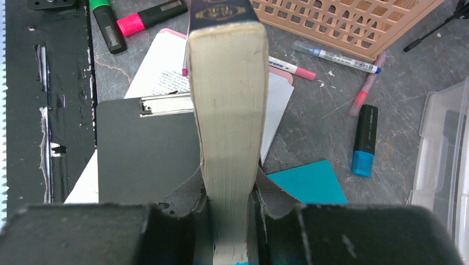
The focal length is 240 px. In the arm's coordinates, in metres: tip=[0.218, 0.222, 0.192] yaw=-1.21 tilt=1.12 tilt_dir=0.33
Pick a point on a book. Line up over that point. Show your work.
Book: pixel (229, 82)
Spot straight below the gripper: (230, 160)
Offset right in the image: about -0.007 m
Offset up in the image: about 0.005 m
Image right, in the arm's axes = (cos(yaw), sin(yaw)) = (cos(-1.21), sin(-1.21)) = (0.353, -0.936)
Image up, in the arm's axes = (-sin(yaw), cos(yaw)) = (0.936, 0.353)
Move = offset right * image right + offset up * image up = -0.007 * (0.353, -0.936) + 0.005 * (0.936, 0.353) = (0.002, 0.008) m
Goal = tip + move = (0.218, 0.222) + (0.002, 0.008) = (0.220, 0.230) m
Distance to move = sqrt(0.002^2 + 0.008^2) = 0.008 m
Already lined up (within 0.02 m)? 0.008 < 0.02, so yes
